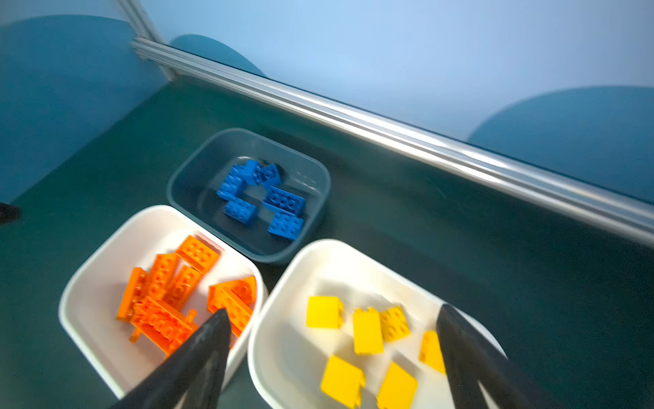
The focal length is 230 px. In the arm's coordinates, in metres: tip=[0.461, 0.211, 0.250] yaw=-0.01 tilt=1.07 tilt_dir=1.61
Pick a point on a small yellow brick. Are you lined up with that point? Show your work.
Small yellow brick: at (325, 307)
Where the gripper would land if lowered straight down: (340, 344)
Offset right in the picture ≈ -0.016 m
Offset up in the picture ≈ 0.035 m
Picture right, in the arm's axes = (cos(yaw), sin(yaw)) = (cos(-0.01), sin(-0.01)) = (1.000, -0.010)
Picture up, in the arm's axes = (-sin(yaw), cos(yaw)) = (0.010, 1.000)
Move = offset right × picture right + offset up × picture up = -0.016 × (1.000, -0.010) + 0.035 × (0.010, 1.000) = (-0.016, 0.035) m
New position = tip + move = (0.461, 0.211) + (-0.016, 0.035) = (0.445, 0.246) m
Distance to move = √((-0.016)² + 0.035²) = 0.038 m
Lined up (within 0.02 m)? 0.038 ≥ 0.02, so no
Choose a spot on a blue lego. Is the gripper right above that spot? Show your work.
Blue lego: at (239, 209)
Where the gripper would land if lowered straight down: (340, 344)
Offset right in the picture ≈ -0.160 m
Offset up in the picture ≈ 0.177 m
Picture right, in the arm's axes = (cos(yaw), sin(yaw)) = (cos(-0.01), sin(-0.01)) = (1.000, -0.010)
Picture up, in the arm's axes = (-sin(yaw), cos(yaw)) = (0.010, 1.000)
Move = offset right × picture right + offset up × picture up = -0.160 × (1.000, -0.010) + 0.177 × (0.010, 1.000) = (-0.158, 0.179) m
New position = tip + move = (0.461, 0.211) + (-0.158, 0.179) = (0.303, 0.390) m
Distance to move = √((-0.158)² + 0.179²) = 0.239 m
Lined up (within 0.02 m)? 0.239 ≥ 0.02, so no
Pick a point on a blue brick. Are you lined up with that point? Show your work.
Blue brick: at (280, 200)
Where the gripper would land if lowered straight down: (340, 344)
Offset right in the picture ≈ -0.092 m
Offset up in the picture ≈ 0.189 m
Picture right, in the arm's axes = (cos(yaw), sin(yaw)) = (cos(-0.01), sin(-0.01)) = (1.000, -0.010)
Picture up, in the arm's axes = (-sin(yaw), cos(yaw)) = (0.010, 1.000)
Move = offset right × picture right + offset up × picture up = -0.092 × (1.000, -0.010) + 0.189 × (0.010, 1.000) = (-0.090, 0.190) m
New position = tip + move = (0.461, 0.211) + (-0.090, 0.190) = (0.371, 0.401) m
Distance to move = √((-0.090)² + 0.190²) = 0.210 m
Lined up (within 0.02 m)? 0.210 ≥ 0.02, so no
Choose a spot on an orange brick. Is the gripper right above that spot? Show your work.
Orange brick: at (196, 253)
Where the gripper would land if lowered straight down: (340, 344)
Offset right in the picture ≈ -0.222 m
Offset up in the picture ≈ 0.115 m
Picture right, in the arm's axes = (cos(yaw), sin(yaw)) = (cos(-0.01), sin(-0.01)) = (1.000, -0.010)
Picture up, in the arm's axes = (-sin(yaw), cos(yaw)) = (0.010, 1.000)
Move = offset right × picture right + offset up × picture up = -0.222 × (1.000, -0.010) + 0.115 × (0.010, 1.000) = (-0.221, 0.117) m
New position = tip + move = (0.461, 0.211) + (-0.221, 0.117) = (0.240, 0.328) m
Distance to move = √((-0.221)² + 0.117²) = 0.250 m
Lined up (within 0.02 m)? 0.250 ≥ 0.02, so no
